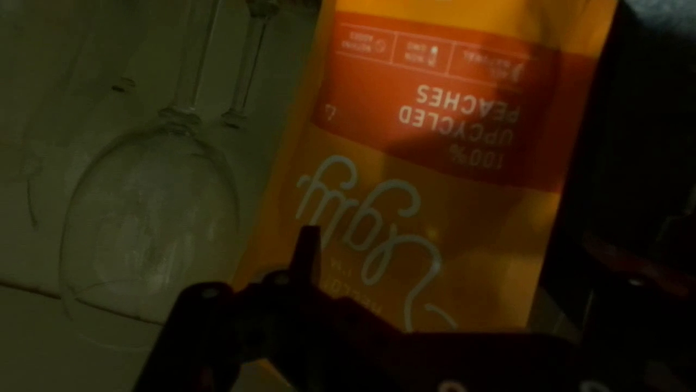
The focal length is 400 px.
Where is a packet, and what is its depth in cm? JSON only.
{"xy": [421, 166], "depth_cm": 13.5}
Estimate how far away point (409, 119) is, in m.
0.133
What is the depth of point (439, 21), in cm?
12.3
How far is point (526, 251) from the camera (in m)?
0.134
